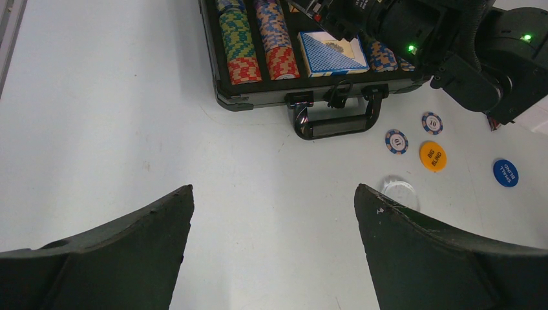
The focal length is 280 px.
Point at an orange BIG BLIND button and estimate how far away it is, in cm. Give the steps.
Position in the image: (432, 155)
Endpoints: (426, 142), (440, 170)
Size in the image = √((440 - 426)² + (170 - 142)²) = 31 px
Real size ≈ 5.1 cm
Depth = focal length × real size / size in the image = 280 × 5.1 / 31 = 46.1 cm
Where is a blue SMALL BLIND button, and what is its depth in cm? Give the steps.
Position in the image: (505, 172)
Endpoints: (505, 159), (505, 186)
Size in the image = 186 - 159 = 27 px
Real size ≈ 4.9 cm
Depth = focal length × real size / size in the image = 280 × 4.9 / 27 = 50.8 cm
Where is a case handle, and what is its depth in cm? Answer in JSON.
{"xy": [335, 119], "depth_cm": 40.2}
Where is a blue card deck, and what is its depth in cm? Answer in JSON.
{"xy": [332, 53], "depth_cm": 38.1}
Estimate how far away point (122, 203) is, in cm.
32.9
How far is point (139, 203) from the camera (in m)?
0.333
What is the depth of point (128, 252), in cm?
8.3
